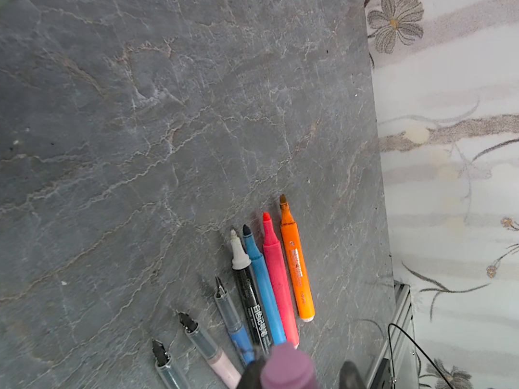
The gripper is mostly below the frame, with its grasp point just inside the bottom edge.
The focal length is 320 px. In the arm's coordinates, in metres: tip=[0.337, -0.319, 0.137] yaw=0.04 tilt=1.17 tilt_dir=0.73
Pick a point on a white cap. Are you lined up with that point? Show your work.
White cap: at (240, 258)
Going straight down, the gripper lands at: (78, 325)
Gap right in the image ≈ 0.102 m
Gap up in the image ≈ 0.026 m
Image right, in the arm's axes = (cos(yaw), sin(yaw)) = (cos(0.04), sin(0.04)) = (0.999, 0.040)
Image up, in the arm's axes = (-sin(yaw), cos(yaw)) = (-0.040, 0.999)
Move = gap right × image right + gap up × image up = 0.102 × (0.999, 0.040) + 0.026 × (-0.040, 0.999) = (0.101, 0.030) m
New position = tip + move = (0.337, -0.319) + (0.101, 0.030) = (0.438, -0.289) m
Length of the move = √(0.101² + 0.030²) = 0.105 m
Lined up (within 0.02 m)? 0.105 ≥ 0.02, so no
